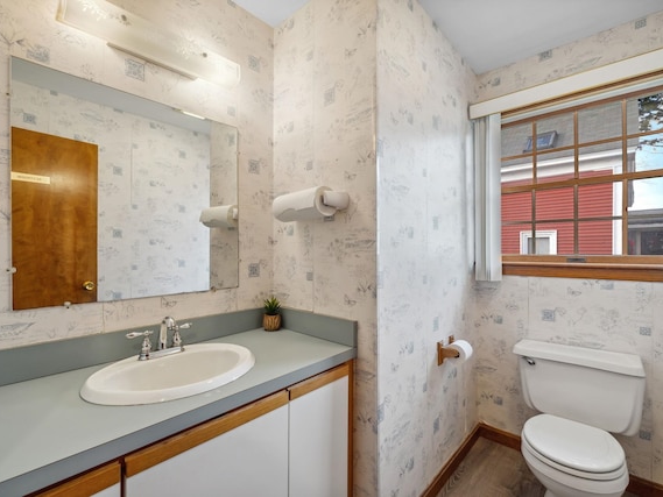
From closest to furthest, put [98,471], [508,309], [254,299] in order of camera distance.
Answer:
[98,471] → [254,299] → [508,309]

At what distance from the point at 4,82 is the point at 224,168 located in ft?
2.45

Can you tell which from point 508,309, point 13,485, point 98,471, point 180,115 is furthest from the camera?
point 508,309

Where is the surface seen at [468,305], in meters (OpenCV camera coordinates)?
(0.89, 0.37, 2.03)

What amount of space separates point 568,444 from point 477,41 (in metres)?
2.13

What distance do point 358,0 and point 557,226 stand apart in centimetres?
170

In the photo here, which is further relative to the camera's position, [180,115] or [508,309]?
[508,309]

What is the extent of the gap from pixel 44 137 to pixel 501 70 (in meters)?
2.46

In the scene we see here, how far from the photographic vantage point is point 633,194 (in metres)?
1.71

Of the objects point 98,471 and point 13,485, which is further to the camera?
point 98,471

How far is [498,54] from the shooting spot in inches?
76.0

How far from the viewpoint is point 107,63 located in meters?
1.17

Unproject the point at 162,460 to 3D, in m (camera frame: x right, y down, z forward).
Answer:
(-0.41, 0.52, 0.76)

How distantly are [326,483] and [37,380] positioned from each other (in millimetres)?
1057

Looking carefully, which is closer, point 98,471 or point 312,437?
point 98,471

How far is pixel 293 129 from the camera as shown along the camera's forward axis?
1.60 meters

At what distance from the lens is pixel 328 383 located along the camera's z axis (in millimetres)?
1205

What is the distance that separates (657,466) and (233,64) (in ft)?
9.40

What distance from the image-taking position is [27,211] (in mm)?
1013

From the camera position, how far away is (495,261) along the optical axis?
197cm

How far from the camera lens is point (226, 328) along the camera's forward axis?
1474 mm

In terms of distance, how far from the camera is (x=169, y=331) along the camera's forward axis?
1.28 metres

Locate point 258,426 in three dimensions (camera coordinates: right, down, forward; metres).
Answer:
(-0.23, 0.55, 0.96)
